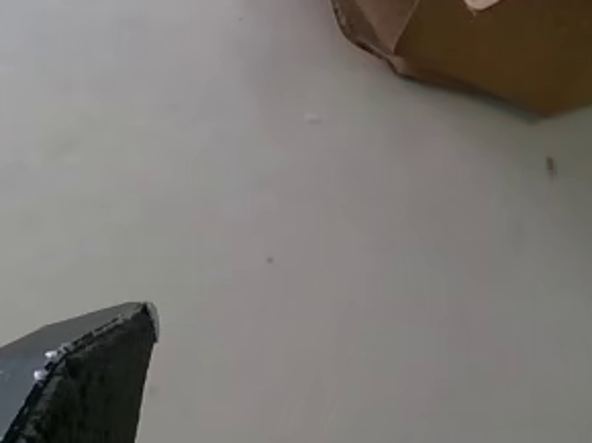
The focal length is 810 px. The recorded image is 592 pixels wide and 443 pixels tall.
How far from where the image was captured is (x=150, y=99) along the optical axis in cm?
18.4

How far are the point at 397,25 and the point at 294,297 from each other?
77 mm

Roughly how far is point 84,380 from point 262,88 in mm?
124

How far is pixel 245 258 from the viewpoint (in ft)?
0.548

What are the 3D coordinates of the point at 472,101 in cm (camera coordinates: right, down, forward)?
(4.5, -3.1, 20.4)

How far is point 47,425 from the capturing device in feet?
0.230

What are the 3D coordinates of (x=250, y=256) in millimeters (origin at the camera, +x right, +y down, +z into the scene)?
(-9, 7, 168)

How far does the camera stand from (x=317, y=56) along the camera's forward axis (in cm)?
20.0

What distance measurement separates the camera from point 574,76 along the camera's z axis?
192 mm

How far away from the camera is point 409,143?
19.3 cm

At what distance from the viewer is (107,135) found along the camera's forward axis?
0.178 m

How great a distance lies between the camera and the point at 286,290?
0.165 m

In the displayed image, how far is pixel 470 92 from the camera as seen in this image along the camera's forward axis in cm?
20.5

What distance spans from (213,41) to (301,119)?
29 mm

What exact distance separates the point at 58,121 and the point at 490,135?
102 mm

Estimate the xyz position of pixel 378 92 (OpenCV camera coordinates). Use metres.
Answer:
(0.020, -0.031, 0.198)
